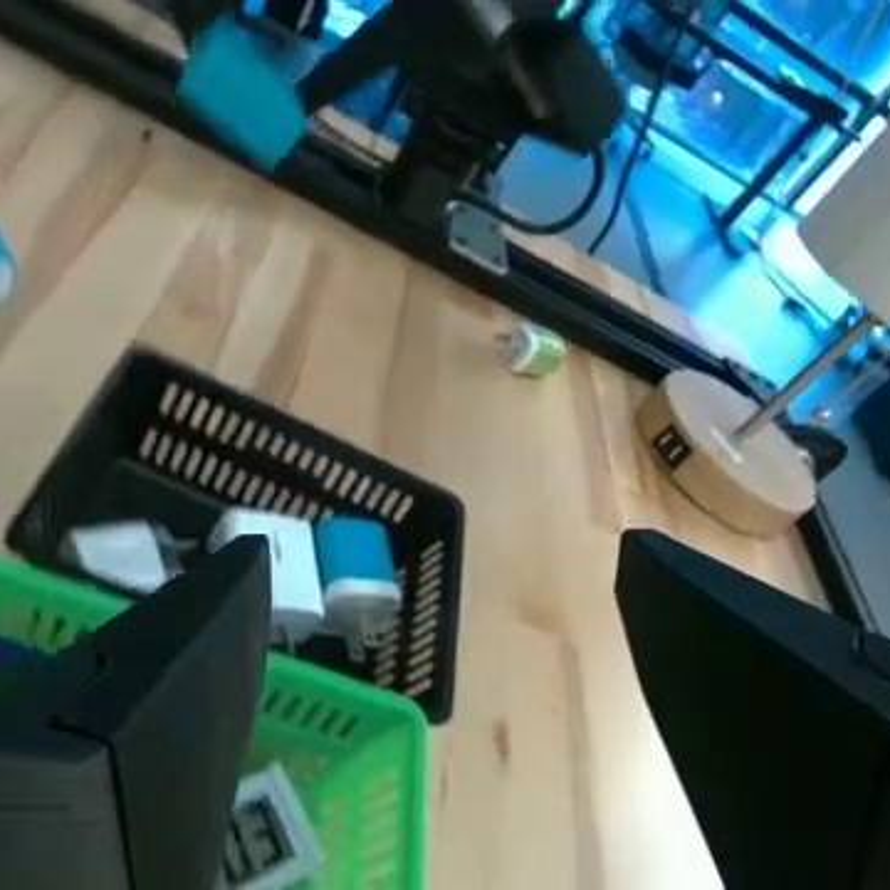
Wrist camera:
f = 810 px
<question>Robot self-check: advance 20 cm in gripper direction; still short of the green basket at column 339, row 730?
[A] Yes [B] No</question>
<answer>B</answer>
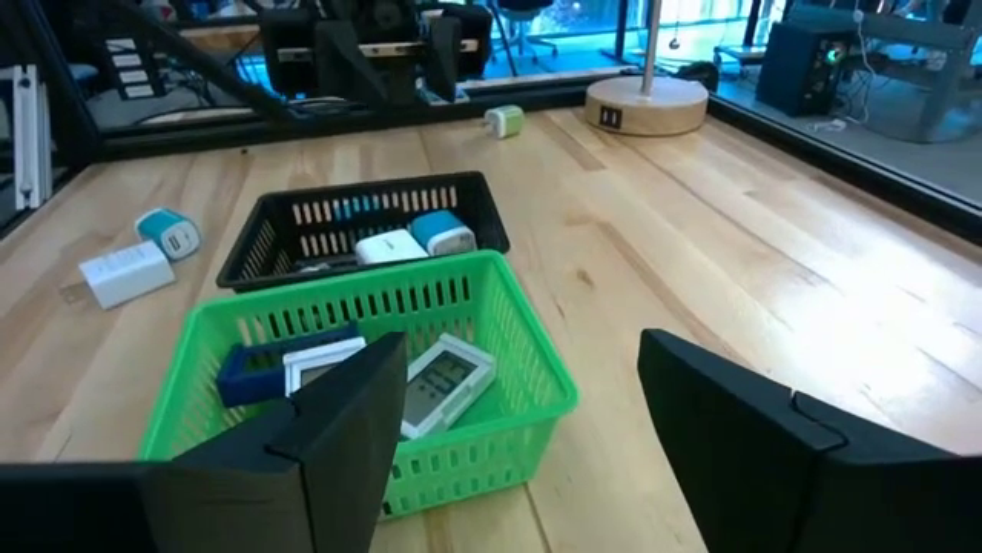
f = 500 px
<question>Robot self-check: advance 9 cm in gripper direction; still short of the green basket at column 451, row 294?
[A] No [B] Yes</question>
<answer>B</answer>
